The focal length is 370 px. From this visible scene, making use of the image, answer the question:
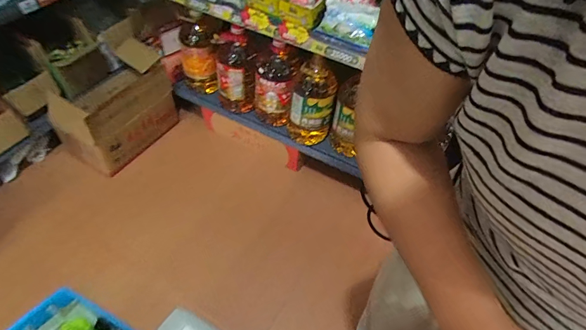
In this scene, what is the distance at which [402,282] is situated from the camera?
0.612m

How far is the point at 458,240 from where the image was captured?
32.2cm

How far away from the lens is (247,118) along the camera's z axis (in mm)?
1467

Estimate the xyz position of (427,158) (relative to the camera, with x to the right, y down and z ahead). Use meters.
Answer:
(0.124, -0.006, 0.343)

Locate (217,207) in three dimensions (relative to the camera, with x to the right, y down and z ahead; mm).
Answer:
(-303, 170, 1505)

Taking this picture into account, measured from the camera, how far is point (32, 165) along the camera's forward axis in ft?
4.951

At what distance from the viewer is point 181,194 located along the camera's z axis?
1529mm

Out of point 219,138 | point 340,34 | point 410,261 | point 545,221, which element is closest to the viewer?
point 545,221

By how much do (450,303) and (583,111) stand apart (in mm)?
187

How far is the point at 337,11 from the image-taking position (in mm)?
1086

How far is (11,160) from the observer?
1.445 m

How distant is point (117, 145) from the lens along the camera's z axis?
145.6cm

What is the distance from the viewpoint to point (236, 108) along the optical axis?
1483mm

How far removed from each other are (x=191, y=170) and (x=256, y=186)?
0.968 feet

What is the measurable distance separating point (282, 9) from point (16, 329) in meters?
1.001

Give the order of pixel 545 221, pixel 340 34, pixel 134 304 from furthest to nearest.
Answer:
1. pixel 134 304
2. pixel 340 34
3. pixel 545 221

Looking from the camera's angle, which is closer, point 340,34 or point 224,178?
point 340,34

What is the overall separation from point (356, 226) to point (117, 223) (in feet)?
2.979

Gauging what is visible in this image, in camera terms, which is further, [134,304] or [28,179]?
[28,179]

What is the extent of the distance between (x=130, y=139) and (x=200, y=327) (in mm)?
820

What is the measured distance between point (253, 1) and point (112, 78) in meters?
0.758

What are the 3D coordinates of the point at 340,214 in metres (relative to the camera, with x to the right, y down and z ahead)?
(0.175, 0.185, 1.384)
